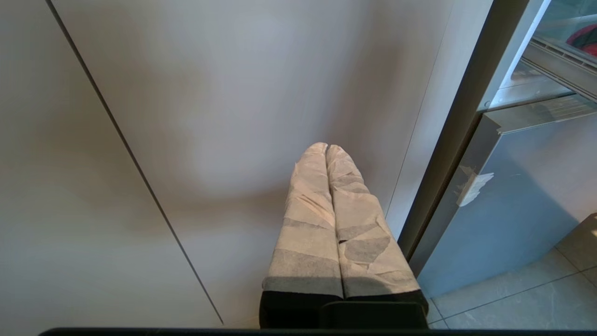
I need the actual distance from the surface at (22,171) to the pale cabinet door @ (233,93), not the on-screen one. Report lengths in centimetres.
27.6
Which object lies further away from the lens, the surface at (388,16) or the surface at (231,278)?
surface at (231,278)
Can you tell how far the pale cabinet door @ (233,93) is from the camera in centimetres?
38.6
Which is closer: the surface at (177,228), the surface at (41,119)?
surface at (41,119)
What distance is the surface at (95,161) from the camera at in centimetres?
39.3
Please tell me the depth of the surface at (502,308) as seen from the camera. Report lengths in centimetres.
103.0
